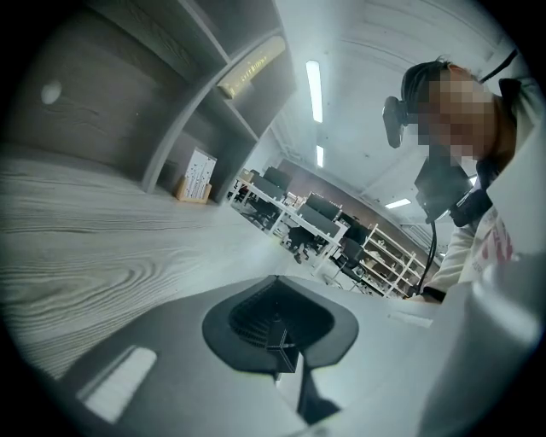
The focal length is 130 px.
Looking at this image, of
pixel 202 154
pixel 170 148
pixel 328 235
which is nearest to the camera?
pixel 170 148

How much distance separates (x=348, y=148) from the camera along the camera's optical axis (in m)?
2.769

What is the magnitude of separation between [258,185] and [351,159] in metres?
2.620

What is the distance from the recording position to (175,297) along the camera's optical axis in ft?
0.329

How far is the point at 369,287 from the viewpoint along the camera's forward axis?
11.034 ft

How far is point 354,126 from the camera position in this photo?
2.005m

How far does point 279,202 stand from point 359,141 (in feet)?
7.280

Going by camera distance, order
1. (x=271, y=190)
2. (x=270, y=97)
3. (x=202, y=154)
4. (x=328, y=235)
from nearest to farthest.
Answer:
1. (x=202, y=154)
2. (x=270, y=97)
3. (x=328, y=235)
4. (x=271, y=190)

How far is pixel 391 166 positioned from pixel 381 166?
0.255m

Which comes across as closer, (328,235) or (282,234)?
(328,235)

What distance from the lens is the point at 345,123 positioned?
6.789ft

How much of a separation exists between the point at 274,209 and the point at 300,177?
271.7cm

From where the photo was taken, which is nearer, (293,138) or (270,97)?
(270,97)

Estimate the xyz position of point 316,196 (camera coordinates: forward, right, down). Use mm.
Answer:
(2347, 774, -314)

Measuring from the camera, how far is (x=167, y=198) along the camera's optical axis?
0.845ft

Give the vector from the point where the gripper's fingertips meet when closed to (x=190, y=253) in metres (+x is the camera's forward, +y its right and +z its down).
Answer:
(0.061, -0.136, 0.009)

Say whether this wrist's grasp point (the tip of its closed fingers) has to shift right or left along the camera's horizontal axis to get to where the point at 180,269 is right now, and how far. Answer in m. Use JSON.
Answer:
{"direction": "left", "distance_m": 0.129}

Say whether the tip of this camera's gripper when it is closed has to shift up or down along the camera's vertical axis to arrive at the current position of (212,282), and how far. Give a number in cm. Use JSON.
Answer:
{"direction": "down", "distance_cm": 4.0}

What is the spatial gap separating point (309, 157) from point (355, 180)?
1873mm

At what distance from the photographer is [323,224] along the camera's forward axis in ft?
7.265

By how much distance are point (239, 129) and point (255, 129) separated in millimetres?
72

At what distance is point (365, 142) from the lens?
2.175 m

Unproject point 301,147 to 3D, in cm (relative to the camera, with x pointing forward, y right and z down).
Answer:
(412.8, 92.1, -229.6)

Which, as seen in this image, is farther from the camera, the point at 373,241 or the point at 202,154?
the point at 373,241

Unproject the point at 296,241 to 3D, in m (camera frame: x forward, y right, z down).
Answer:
(2.775, 0.474, 0.613)

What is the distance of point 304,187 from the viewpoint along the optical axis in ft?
16.322

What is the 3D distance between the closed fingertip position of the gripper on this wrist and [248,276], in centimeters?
12.4
